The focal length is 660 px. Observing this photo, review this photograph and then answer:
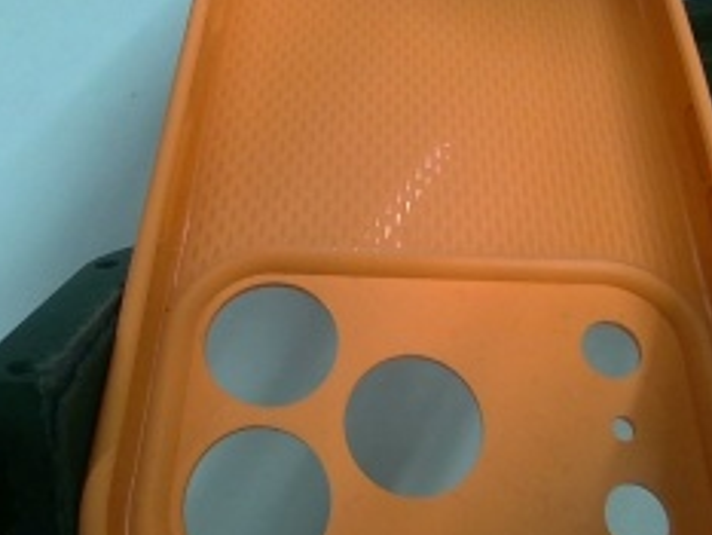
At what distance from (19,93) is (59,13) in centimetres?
3.0

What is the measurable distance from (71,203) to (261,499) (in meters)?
0.09

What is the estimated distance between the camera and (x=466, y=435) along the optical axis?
0.17 meters

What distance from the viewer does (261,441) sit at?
0.524ft

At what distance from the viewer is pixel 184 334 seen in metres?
0.08

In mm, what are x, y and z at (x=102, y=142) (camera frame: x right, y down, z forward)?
(-71, -35, 184)

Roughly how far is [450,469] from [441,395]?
0.02m

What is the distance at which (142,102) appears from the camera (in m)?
0.19

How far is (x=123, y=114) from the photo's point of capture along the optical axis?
18.8 cm

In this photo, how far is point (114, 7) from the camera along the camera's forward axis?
0.659ft

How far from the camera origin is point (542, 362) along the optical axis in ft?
0.27

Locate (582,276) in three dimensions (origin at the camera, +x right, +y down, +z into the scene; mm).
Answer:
(31, 1, 89)

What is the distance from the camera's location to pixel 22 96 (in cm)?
18.7

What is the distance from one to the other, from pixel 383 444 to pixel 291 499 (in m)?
0.03

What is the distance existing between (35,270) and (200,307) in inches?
4.11

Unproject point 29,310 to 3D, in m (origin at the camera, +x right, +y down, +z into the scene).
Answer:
(-0.081, 0.010, 0.165)

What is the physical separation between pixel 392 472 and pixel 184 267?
9.3 centimetres

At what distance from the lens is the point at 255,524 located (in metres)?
0.15
